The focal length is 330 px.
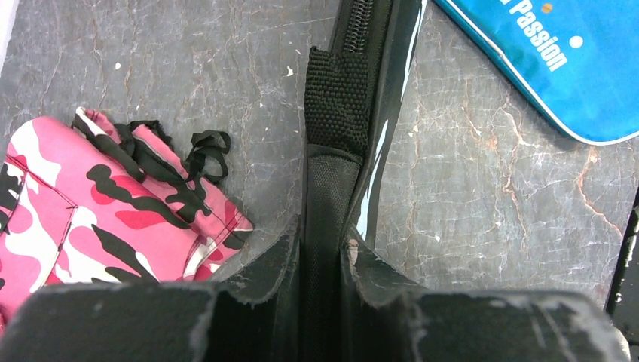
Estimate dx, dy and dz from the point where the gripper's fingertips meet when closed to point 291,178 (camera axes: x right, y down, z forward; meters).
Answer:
(-0.033, -0.022, 0.192)

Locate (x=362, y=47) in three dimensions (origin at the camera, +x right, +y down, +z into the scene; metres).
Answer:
(0.013, -0.045, 0.109)

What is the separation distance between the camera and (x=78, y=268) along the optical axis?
1.073ft

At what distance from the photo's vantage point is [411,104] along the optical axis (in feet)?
1.07

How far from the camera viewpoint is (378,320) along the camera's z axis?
46 millimetres

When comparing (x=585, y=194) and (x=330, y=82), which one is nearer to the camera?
(x=330, y=82)

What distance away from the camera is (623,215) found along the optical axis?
0.983 ft

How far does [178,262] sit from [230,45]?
0.23 meters

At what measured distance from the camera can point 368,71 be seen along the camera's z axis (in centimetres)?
10.8

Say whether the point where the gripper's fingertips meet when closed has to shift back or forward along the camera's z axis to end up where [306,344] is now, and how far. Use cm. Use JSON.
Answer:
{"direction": "back", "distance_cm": 4.9}

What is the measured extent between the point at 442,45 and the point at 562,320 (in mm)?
342

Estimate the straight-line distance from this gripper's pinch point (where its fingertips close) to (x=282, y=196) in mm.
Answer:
198

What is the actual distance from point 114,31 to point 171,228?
24.7cm

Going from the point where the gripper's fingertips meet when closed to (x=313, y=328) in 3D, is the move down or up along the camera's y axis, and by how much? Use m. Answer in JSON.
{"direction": "down", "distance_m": 0.027}

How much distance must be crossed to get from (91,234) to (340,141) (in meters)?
0.33

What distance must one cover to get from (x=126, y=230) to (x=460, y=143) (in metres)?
0.34

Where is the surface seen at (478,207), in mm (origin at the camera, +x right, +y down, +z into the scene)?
(150, 24, 316)

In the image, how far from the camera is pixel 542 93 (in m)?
0.29

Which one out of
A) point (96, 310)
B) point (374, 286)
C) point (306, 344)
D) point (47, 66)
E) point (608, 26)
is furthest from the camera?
point (47, 66)

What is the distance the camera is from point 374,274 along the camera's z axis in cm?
8.2

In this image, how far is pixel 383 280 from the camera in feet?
0.25

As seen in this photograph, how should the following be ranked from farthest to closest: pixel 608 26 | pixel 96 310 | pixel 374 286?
pixel 608 26 → pixel 374 286 → pixel 96 310

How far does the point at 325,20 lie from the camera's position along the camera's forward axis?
340 millimetres

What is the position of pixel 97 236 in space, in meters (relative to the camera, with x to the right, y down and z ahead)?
(-0.224, 0.054, 0.318)

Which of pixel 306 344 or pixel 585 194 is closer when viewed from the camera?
pixel 306 344

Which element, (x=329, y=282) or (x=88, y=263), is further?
(x=88, y=263)

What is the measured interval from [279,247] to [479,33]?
306 mm
